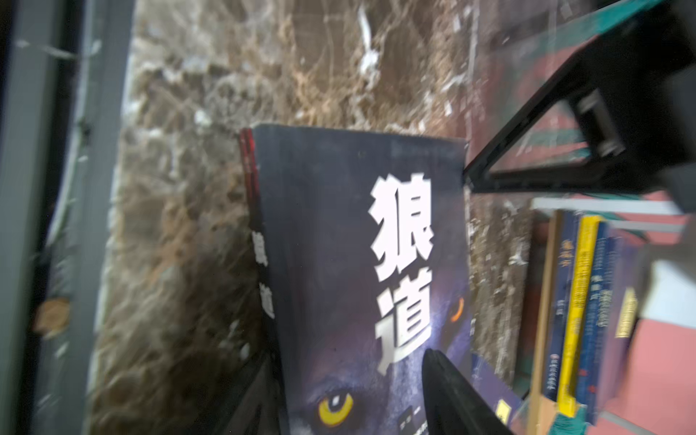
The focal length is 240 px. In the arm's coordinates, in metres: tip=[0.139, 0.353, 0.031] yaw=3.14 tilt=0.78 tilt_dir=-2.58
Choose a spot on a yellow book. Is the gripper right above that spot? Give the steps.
Yellow book: at (591, 221)
Going straight down, the gripper lands at: (329, 355)
Offset right in the image ≈ 0.323 m
Offset up in the image ≈ 0.040 m
Image right, in the arm's axes = (cos(yaw), sin(yaw)) = (cos(3.14), sin(3.14)) = (-1.000, 0.002)
Image up, in the arm's axes = (-sin(yaw), cos(yaw)) = (-0.002, -1.000)
Move = offset right * image right + offset up * image up = 0.323 * (-1.000, 0.002) + 0.040 * (-0.002, -1.000) = (-0.323, -0.039) m
Target = tip + move = (0.139, 0.353) + (-0.323, -0.039) = (-0.184, 0.314) m
Distance to move = sqrt((-0.323)^2 + (-0.039)^2) = 0.325 m
Lined up (within 0.02 m)? 0.325 >= 0.02, so no
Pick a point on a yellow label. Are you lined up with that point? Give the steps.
Yellow label: at (629, 304)
Going straight down, the gripper lands at: (329, 355)
Offset right in the image ≈ 0.404 m
Offset up in the image ≈ -0.059 m (as if seen from straight overhead; perspective puts the point's pixel above the landing spot)
Image right, in the arm's axes = (cos(yaw), sin(yaw)) = (cos(3.14), sin(3.14)) = (-1.000, 0.002)
Image up, in the arm's axes = (-sin(yaw), cos(yaw)) = (-0.002, -1.000)
Move = offset right * image right + offset up * image up = 0.404 * (-1.000, 0.002) + (-0.059) * (-0.002, -1.000) = (-0.404, 0.060) m
Target = tip + move = (0.139, 0.353) + (-0.404, 0.060) = (-0.265, 0.413) m
Distance to move = sqrt((-0.404)^2 + 0.060^2) = 0.408 m
Lined up (within 0.02 m)? 0.408 >= 0.02, so no
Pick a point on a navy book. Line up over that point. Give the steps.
Navy book: at (585, 363)
Going straight down, the gripper lands at: (329, 355)
Offset right in the image ≈ 0.294 m
Offset up in the image ≈ -0.099 m
Image right, in the arm's axes = (cos(yaw), sin(yaw)) = (cos(3.14), sin(3.14)) = (-1.000, 0.002)
Image up, in the arm's axes = (-sin(yaw), cos(yaw)) = (-0.002, -1.000)
Move = offset right * image right + offset up * image up = 0.294 * (-1.000, 0.002) + (-0.099) * (-0.002, -1.000) = (-0.294, 0.100) m
Target = tip + move = (0.139, 0.353) + (-0.294, 0.100) = (-0.155, 0.453) m
Distance to move = sqrt((-0.294)^2 + 0.100^2) = 0.311 m
Lined up already (within 0.02 m)? 0.311 >= 0.02, so no
